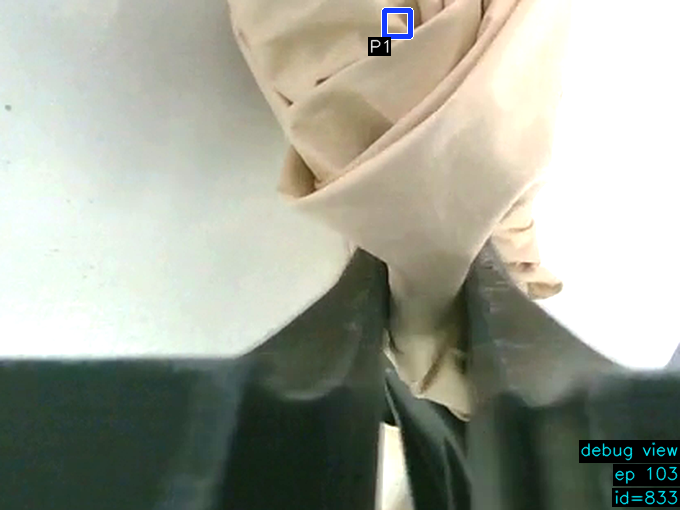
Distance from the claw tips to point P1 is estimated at 6.1 cm.
